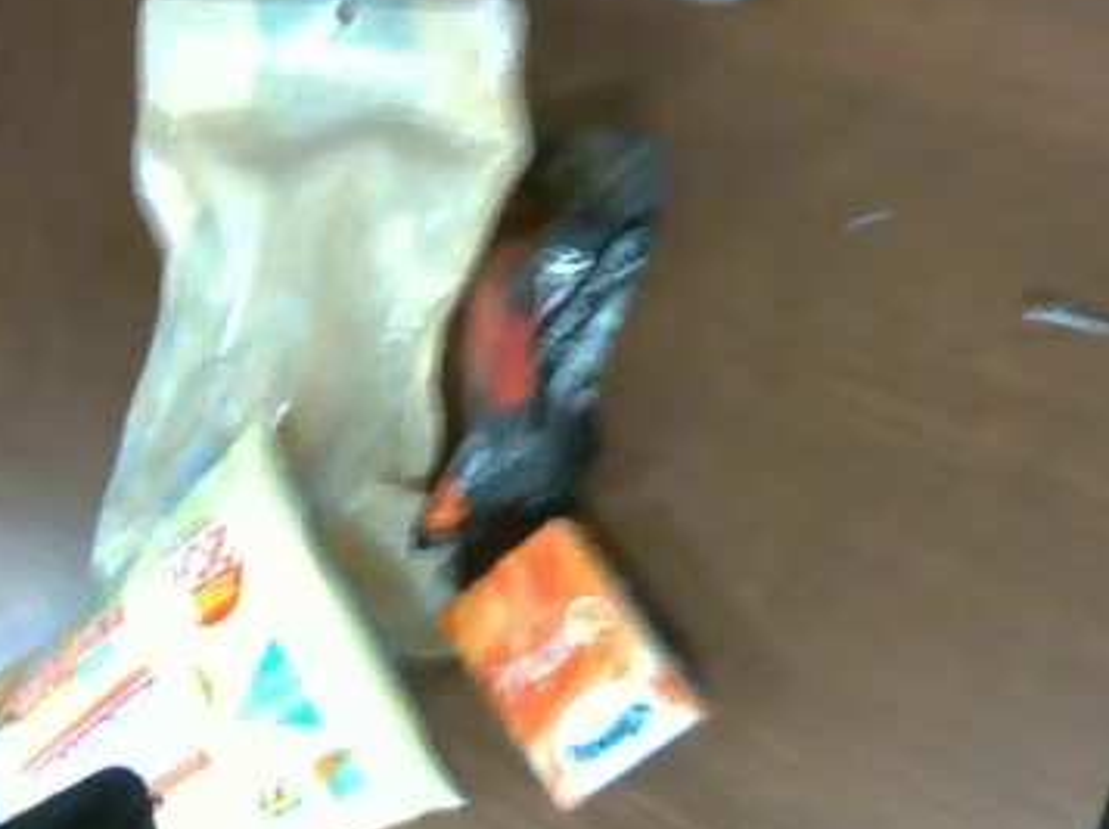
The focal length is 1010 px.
From the camera's view, which of the two is not the leftmost: the pale pouch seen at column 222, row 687 or the small orange packet seen at column 566, row 656?
Answer: the small orange packet
To push the small orange packet seen at column 566, row 656 toward the pale pouch, which side of the small orange packet seen at column 566, row 656 does my hand go on, right or left, from the camera's view?
Answer: right
